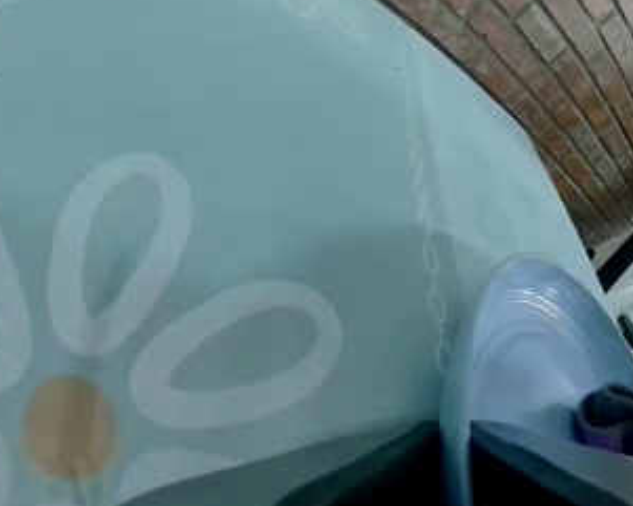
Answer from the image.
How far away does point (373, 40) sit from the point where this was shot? About 291 millimeters.
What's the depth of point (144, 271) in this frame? About 97 millimeters.
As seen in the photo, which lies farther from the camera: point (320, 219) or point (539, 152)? Point (539, 152).
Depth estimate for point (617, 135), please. About 492 millimeters.
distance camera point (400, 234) About 158 millimeters.
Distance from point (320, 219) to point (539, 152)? About 700 millimeters.
